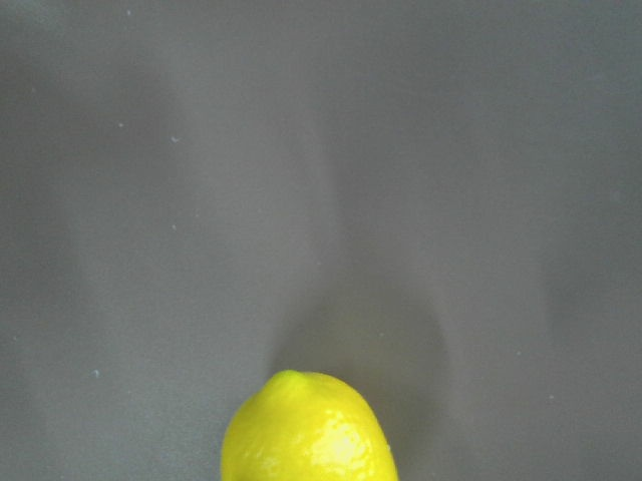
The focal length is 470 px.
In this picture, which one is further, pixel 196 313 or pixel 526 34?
pixel 196 313

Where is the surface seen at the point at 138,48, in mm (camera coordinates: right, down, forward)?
(-73, -78, 187)

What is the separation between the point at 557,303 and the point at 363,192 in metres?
0.089

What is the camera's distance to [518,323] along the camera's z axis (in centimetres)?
18.9

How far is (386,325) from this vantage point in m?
0.195

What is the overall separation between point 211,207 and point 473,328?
4.69 inches

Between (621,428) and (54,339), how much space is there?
0.811 feet

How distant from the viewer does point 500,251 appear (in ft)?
0.609

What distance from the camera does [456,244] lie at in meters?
0.187

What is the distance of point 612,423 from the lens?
0.628 feet

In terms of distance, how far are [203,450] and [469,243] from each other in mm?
149

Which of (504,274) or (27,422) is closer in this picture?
(504,274)

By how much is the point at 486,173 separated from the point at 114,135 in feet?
0.496

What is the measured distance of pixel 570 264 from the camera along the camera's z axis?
18.4 cm

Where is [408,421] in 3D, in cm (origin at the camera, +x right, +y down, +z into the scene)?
(3.7, 7.6, 20.0)

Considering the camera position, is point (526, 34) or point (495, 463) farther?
point (495, 463)

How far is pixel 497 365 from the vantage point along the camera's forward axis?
19.3 centimetres

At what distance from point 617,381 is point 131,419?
210 mm

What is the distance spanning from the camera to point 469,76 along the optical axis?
0.177 m

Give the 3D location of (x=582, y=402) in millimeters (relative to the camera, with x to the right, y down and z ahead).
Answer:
(107, 66, 192)

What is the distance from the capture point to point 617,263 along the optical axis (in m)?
0.182
